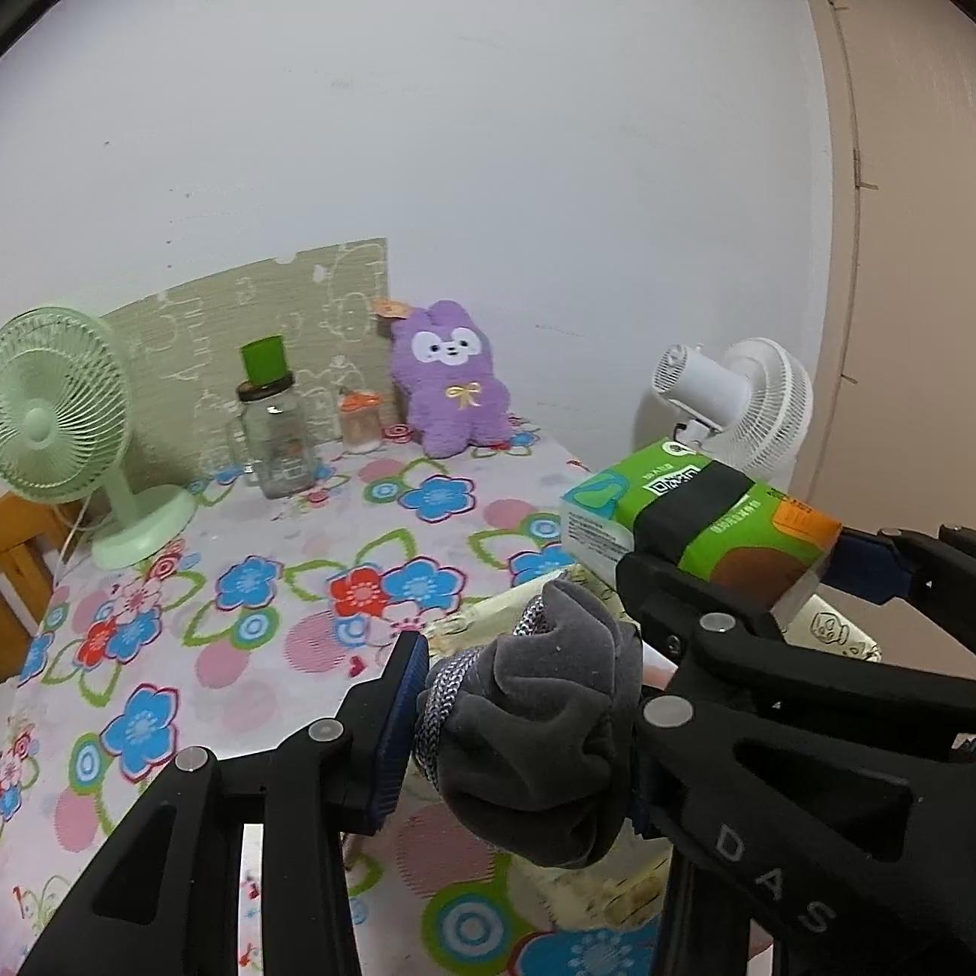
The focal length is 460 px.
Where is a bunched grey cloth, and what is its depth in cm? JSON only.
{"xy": [545, 729], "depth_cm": 7.1}
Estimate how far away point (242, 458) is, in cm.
59.9
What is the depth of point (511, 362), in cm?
70.4
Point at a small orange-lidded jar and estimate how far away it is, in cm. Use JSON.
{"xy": [361, 421], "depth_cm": 56.8}
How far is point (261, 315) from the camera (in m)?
0.512
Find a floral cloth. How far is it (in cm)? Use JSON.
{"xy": [237, 601], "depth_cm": 37.0}
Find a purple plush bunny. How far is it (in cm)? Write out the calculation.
Location: (451, 380)
Endpoints: (394, 389), (493, 363)
Size in pixels = √((493 − 394)² + (389 − 363)²) = 102 px
Actual size ≈ 13.4 cm
Distance = focal length × actual size ÷ size in pixels = 460 × 13.4 ÷ 102 = 60.4 cm
